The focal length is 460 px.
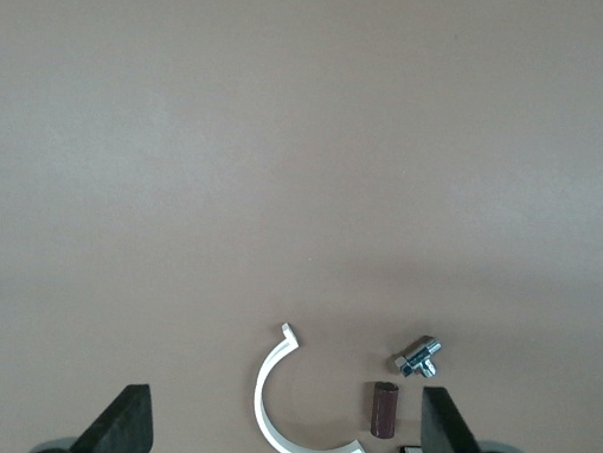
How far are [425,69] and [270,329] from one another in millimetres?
364

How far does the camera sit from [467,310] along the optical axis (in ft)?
1.85

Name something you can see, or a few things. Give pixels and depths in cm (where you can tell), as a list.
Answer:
- metal fitting (421, 356): 54.5 cm
- brown block (383, 410): 54.2 cm
- white half-ring (261, 406)

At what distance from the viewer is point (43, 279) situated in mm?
546

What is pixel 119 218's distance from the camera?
0.55 meters

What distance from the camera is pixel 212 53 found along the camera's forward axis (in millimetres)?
541

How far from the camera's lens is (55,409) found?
1.814 feet

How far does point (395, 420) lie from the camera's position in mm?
566

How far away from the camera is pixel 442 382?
0.57 metres

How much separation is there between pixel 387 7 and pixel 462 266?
0.32 metres

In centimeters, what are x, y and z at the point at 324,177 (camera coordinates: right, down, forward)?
(2.7, -5.9, 55.1)

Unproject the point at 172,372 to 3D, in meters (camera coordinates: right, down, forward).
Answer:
(-0.156, 0.178, 0.555)

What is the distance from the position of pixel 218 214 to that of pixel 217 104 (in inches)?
5.01

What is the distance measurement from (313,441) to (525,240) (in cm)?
36.5

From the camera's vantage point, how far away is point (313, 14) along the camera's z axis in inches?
21.35
